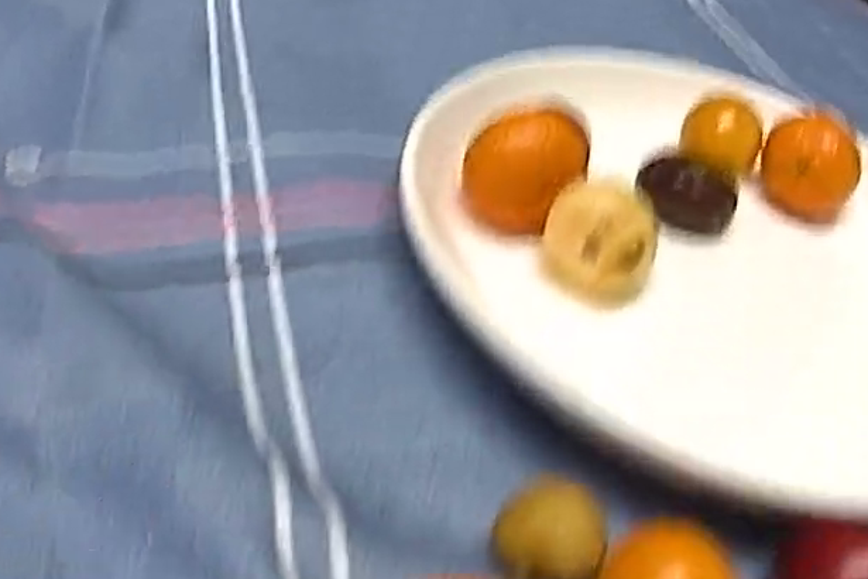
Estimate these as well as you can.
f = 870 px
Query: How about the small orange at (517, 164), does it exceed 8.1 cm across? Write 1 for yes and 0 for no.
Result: 0
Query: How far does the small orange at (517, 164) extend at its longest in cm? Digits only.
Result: 5.0
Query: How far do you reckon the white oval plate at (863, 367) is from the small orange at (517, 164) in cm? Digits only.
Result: 14.8
